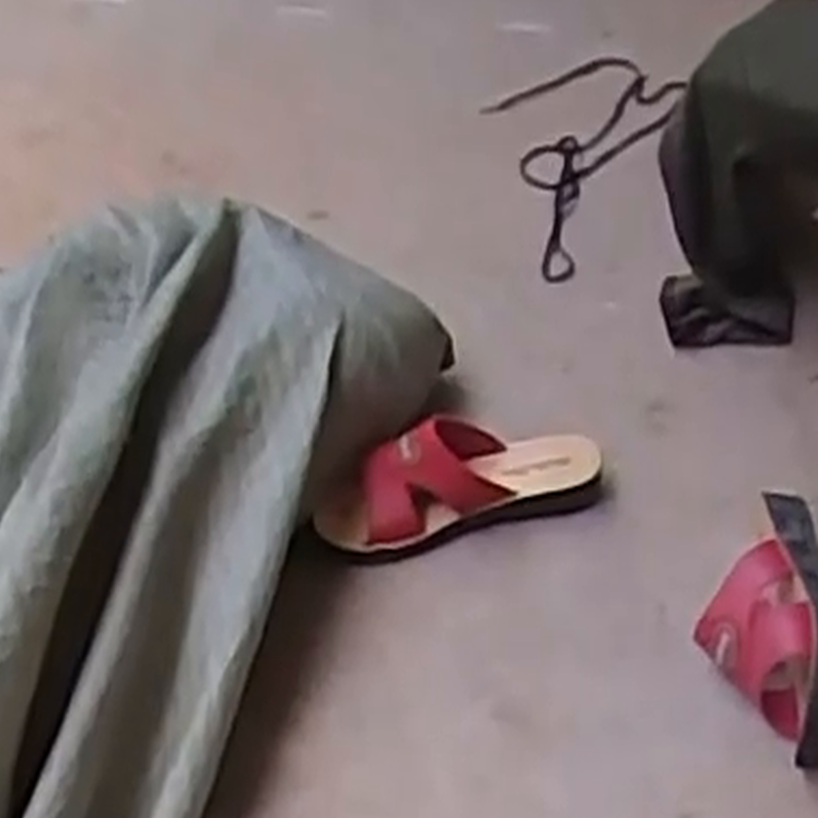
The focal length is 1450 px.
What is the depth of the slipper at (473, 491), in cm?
118.5
